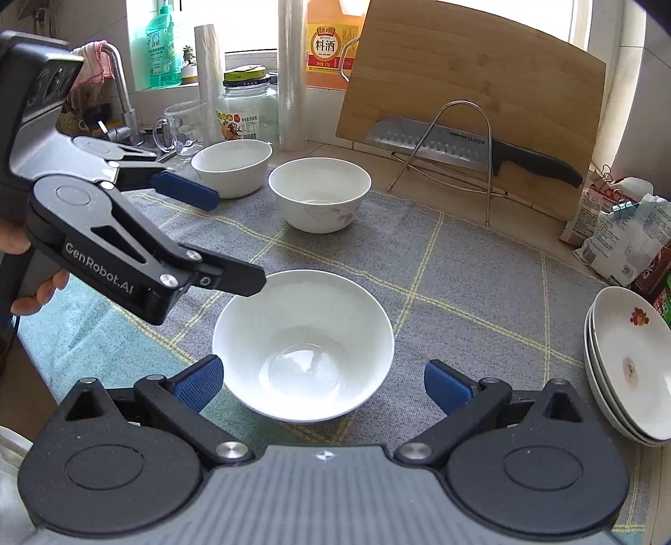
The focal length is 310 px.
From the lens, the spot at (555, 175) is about 289 millimetres away.
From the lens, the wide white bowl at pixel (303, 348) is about 207 millimetres away.
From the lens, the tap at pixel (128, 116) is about 537 millimetres away.
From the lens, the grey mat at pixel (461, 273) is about 306 millimetres away.
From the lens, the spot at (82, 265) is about 89 millimetres away.
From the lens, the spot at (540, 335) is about 251 millimetres away.
